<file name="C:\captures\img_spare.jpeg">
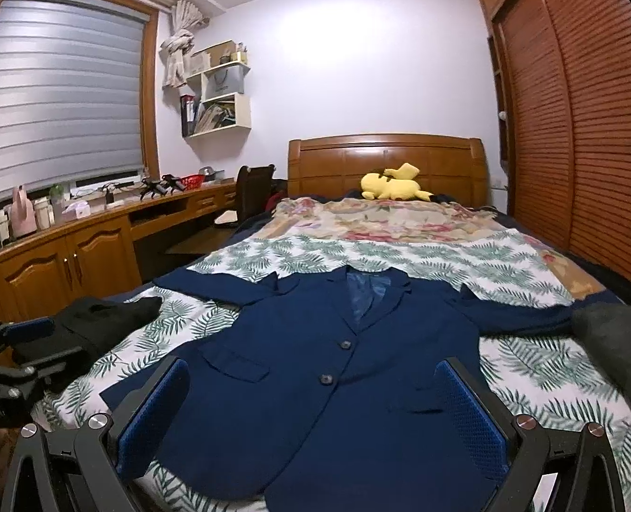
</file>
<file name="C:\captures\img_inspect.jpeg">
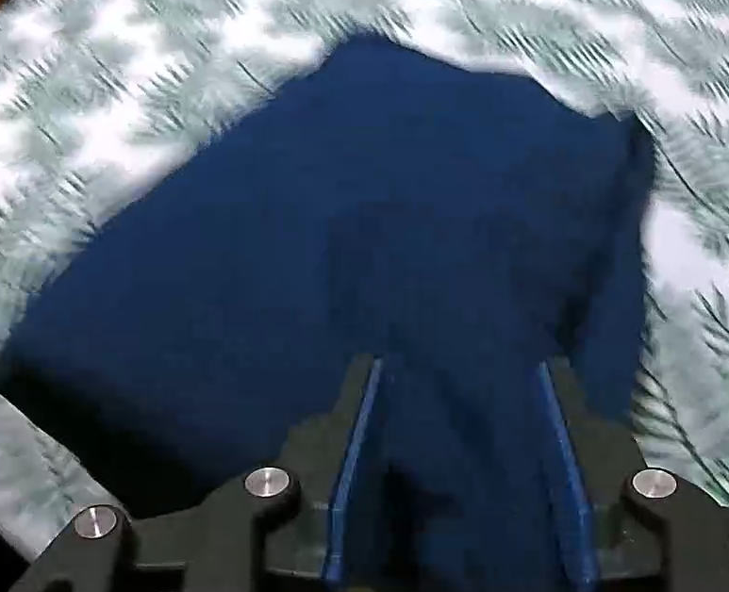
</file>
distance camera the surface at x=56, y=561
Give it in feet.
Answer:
0.2 ft.
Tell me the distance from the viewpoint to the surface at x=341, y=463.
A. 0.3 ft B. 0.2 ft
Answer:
A
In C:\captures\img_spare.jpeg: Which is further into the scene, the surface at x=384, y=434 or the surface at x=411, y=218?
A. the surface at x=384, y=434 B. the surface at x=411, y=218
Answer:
B
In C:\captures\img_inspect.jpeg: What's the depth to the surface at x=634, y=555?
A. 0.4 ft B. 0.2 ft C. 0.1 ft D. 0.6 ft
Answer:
B
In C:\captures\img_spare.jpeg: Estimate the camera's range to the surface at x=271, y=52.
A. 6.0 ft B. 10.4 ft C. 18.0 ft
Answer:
A
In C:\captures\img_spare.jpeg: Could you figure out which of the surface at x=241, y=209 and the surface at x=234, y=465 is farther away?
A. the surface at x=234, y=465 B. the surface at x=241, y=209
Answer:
B
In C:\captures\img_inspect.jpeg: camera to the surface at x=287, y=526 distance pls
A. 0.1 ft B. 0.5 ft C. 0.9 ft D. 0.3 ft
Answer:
D
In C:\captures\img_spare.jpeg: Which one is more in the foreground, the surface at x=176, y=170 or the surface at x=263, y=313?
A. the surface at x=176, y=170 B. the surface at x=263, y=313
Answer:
B
